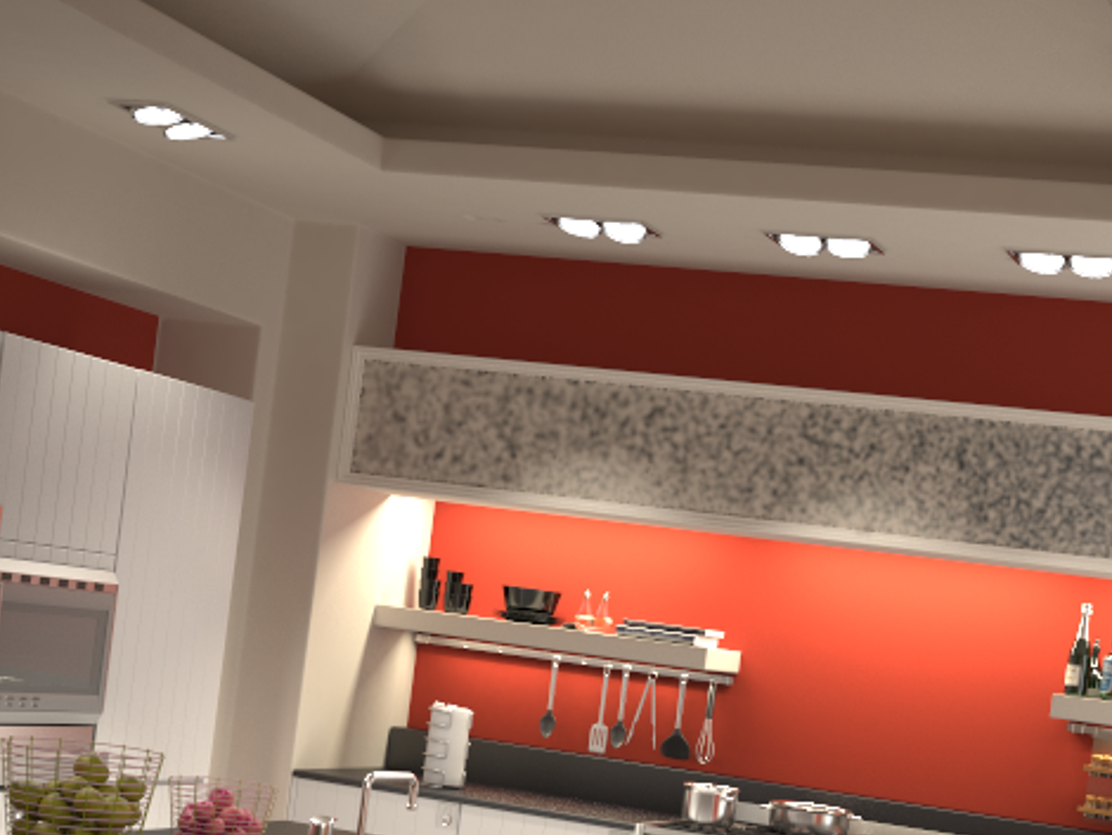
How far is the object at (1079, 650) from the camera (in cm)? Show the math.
Endpoints: (1086, 602), (1083, 695)
Physical size ≈ 32.7 cm
Apparent size = sqrt((1086 - 1083)^2 + (695 - 602)^2) = 93 px
Focal length ≈ 2100 px
Distance = focal length * physical size / apparent size = 2100 * 32.7 / 93 = 738.4 cm
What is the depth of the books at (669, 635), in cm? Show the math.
Endpoints: (617, 625), (720, 640)
Physical size ≈ 39.2 cm
Apparent size = sqrt((720 - 617)^2 + (640 - 625)^2) = 104 px
Distance = focal length * physical size / apparent size = 2100 * 39.2 / 104 = 791.5 cm
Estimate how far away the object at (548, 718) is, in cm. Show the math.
Endpoints: (603, 664), (603, 755)
Physical size ≈ 35.2 cm
Apparent size = 755 - 664 = 91 px
Distance = focal length * physical size / apparent size = 2100 * 35.2 / 91 = 812.3 cm
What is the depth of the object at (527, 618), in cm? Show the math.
Endpoints: (500, 615), (558, 620)
Physical size ≈ 22.5 cm
Apparent size = sqrt((558 - 500)^2 + (620 - 615)^2) = 58 px
Distance = focal length * physical size / apparent size = 2100 * 22.5 / 58 = 814.7 cm
